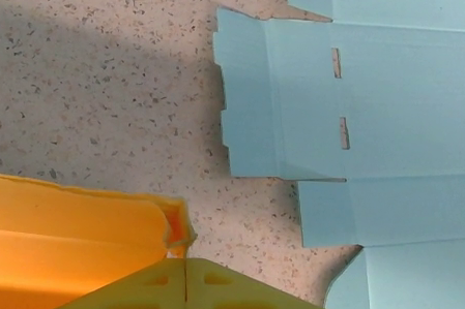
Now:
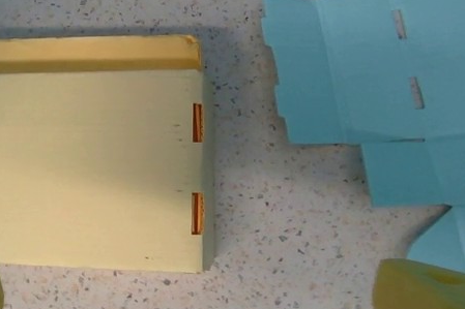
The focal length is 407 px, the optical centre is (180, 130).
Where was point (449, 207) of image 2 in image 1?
[361, 247]
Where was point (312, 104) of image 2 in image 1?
[254, 135]
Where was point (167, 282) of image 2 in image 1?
out of view
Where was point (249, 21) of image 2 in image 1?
[195, 31]
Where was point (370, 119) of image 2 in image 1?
[302, 155]
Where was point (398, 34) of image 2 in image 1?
[334, 73]
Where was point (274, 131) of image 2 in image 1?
[211, 157]
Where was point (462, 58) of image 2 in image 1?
[383, 105]
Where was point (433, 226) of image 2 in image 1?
[347, 266]
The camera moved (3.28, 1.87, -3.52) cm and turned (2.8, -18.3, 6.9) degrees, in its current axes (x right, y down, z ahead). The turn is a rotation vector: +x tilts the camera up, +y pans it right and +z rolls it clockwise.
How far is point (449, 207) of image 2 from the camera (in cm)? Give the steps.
In image 1: (361, 247)
Lens distortion: small
With the camera's turn undone = (361, 247) rotated by (-2.8, 18.3, -6.9) degrees = (574, 263)
Shift in x = 574 - 449 = 125 px
Pixels from centre = 574 - 180 = 394 px
Depth = (focal length × move right - pixels from centre × move ahead) / shift = (407 × 3.28 - 394 × (-3.52)) / 125 = (1334.96 - (-1386.88)) / 125 = 2721.84 / 125 = 21.8 cm
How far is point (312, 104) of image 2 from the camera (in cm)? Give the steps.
In image 1: (254, 135)
Lens distortion: small
With the camera's turn undone = (254, 135) rotated by (-2.8, 18.3, -6.9) degrees = (403, 138)
Shift in x = 403 - 312 = 91 px
Pixels from centre = 403 - 180 = 223 px
Depth = (focal length × move right - pixels from centre × move ahead) / shift = (407 × 3.28 - 223 × (-3.52)) / 91 = (1334.96 - (-784.96)) / 91 = 2119.92 / 91 = 23.3 cm
